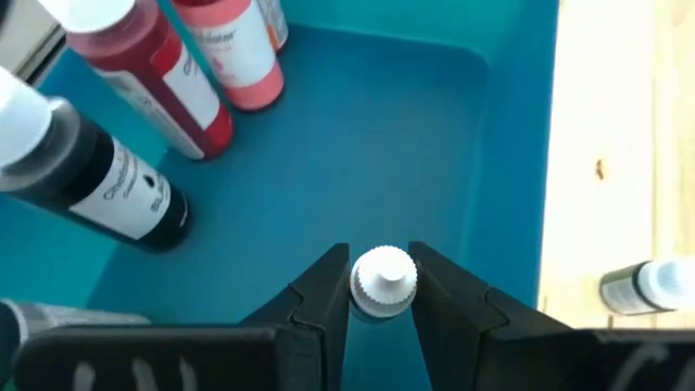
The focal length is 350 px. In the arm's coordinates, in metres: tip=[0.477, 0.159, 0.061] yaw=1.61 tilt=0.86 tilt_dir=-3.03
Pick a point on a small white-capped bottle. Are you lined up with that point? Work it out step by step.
Small white-capped bottle: pixel (382, 279)
Spot straight below the gripper: (382, 260)
Error right in the picture ≈ -0.001 m
Error up in the picture ≈ -0.013 m
Picture right, in the arm's axes = (cos(yaw), sin(yaw)) = (cos(1.61), sin(1.61)) = (-0.039, 0.999)
Picture up, in the arm's axes = (-sin(yaw), cos(yaw)) = (-0.999, -0.039)
Move = error right × picture right + error up × picture up = -0.001 × (-0.039, 0.999) + (-0.013) × (-0.999, -0.039) = (0.013, 0.000) m
Goal = tip + move = (0.477, 0.159) + (0.013, 0.000) = (0.490, 0.159) m
Distance to move = √(0.013² + 0.000²) = 0.013 m
Lined up (within 0.02 m)? 0.013 < 0.02, so yes
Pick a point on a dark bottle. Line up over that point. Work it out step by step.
Dark bottle: pixel (103, 178)
Spot straight below the gripper: (382, 260)
Error right in the picture ≈ -0.095 m
Error up in the picture ≈ 0.029 m
Picture right, in the arm's axes = (cos(yaw), sin(yaw)) = (cos(1.61), sin(1.61)) = (-0.039, 0.999)
Picture up, in the arm's axes = (-sin(yaw), cos(yaw)) = (-0.999, -0.039)
Move = error right × picture right + error up × picture up = -0.095 × (-0.039, 0.999) + 0.029 × (-0.999, -0.039) = (-0.025, -0.096) m
Goal = tip + move = (0.477, 0.159) + (-0.025, -0.096) = (0.452, 0.063) m
Distance to move = √((-0.025)² + (-0.096)²) = 0.099 m
Lined up already (within 0.02 m)? 0.099 ≥ 0.02, so no
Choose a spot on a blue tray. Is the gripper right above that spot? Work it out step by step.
Blue tray: pixel (436, 141)
Spot straight below the gripper: (382, 260)
Error right in the picture ≈ 0.032 m
Error up in the picture ≈ 0.081 m
Picture right, in the arm's axes = (cos(yaw), sin(yaw)) = (cos(1.61), sin(1.61)) = (-0.039, 0.999)
Picture up, in the arm's axes = (-sin(yaw), cos(yaw)) = (-0.999, -0.039)
Move = error right × picture right + error up × picture up = 0.032 × (-0.039, 0.999) + 0.081 × (-0.999, -0.039) = (-0.082, 0.029) m
Goal = tip + move = (0.477, 0.159) + (-0.082, 0.029) = (0.395, 0.188) m
Distance to move = √((-0.082)² + 0.029²) = 0.087 m
Lined up (within 0.02 m)? 0.087 ≥ 0.02, so no
